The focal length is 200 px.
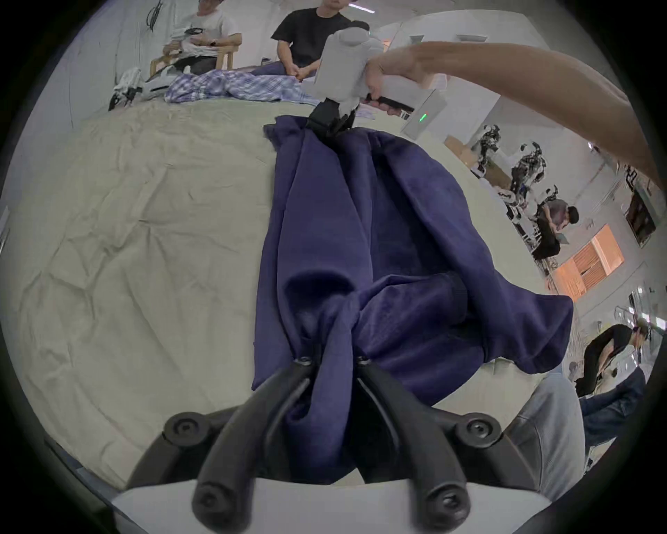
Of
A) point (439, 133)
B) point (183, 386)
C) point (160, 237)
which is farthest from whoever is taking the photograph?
point (439, 133)

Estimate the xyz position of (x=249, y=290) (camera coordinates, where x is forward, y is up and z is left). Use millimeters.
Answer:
(131, -16, 59)

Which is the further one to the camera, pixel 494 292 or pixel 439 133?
pixel 439 133

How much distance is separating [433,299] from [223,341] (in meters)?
0.146

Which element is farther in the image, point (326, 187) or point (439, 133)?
point (439, 133)

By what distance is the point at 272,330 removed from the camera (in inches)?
4.28

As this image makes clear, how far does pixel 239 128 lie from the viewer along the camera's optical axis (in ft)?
0.855

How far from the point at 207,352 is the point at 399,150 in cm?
27.7

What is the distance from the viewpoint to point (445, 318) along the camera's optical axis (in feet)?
0.452

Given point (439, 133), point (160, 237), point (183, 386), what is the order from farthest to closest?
point (439, 133) > point (160, 237) > point (183, 386)

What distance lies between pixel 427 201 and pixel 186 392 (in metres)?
0.256

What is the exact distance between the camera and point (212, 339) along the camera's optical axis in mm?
105

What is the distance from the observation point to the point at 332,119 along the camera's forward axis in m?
0.242

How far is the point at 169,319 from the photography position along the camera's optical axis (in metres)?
0.100

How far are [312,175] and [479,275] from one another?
0.175 meters

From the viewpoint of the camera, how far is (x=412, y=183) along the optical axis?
0.191m

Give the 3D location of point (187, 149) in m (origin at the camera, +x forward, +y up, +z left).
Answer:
(0.195, 0.168, 0.207)

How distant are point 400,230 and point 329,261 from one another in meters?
0.108

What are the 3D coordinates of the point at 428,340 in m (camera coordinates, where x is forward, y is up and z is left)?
(0.133, -0.055, -0.073)

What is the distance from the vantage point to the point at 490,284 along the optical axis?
0.136 metres

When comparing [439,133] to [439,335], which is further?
[439,133]

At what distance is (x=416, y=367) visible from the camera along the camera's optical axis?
12.1 centimetres

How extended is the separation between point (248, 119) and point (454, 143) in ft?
8.902
